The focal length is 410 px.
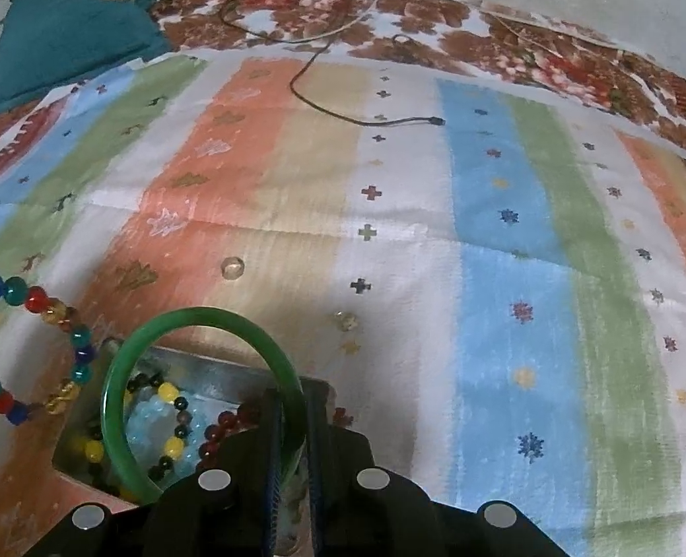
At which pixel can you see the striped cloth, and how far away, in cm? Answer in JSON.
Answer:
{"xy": [500, 270], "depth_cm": 33.9}

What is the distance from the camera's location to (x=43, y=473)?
198 mm

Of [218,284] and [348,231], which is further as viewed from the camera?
[348,231]

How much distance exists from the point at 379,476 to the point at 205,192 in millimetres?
369

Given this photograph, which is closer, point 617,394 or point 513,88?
point 617,394

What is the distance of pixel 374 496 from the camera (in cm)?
7.2

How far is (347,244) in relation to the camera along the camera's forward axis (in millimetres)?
353

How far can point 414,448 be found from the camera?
0.243m

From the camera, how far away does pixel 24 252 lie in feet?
1.086

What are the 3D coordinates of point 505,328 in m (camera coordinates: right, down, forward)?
(0.131, 0.038, 0.306)

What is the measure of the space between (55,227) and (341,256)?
0.995 feet

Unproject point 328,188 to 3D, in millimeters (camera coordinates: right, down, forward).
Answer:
(-13, -90, 399)

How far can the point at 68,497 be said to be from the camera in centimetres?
19.4

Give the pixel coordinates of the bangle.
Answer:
[196,319]

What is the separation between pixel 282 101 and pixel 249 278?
303mm

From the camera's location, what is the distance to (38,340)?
26.4 cm

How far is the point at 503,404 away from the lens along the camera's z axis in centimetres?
26.7

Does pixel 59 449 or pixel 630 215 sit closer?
pixel 59 449

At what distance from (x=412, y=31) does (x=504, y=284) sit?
623 mm
